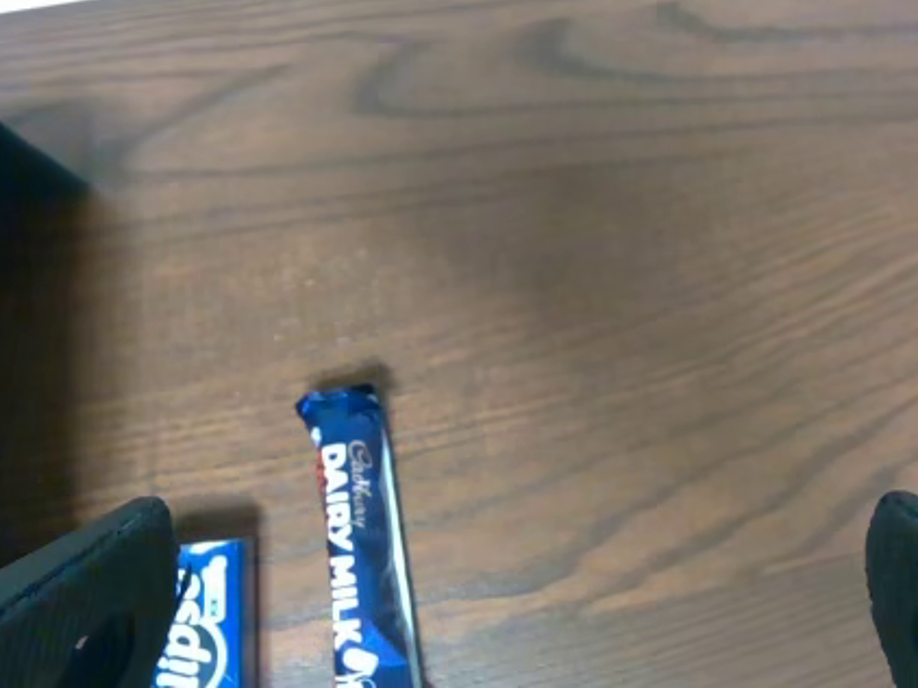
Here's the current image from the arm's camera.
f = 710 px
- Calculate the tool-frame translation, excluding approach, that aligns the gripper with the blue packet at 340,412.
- 7.1 cm to the left / 9.4 cm down
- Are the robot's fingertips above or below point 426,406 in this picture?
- below
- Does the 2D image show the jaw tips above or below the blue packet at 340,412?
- below
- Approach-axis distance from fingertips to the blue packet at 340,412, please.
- 17.1 cm
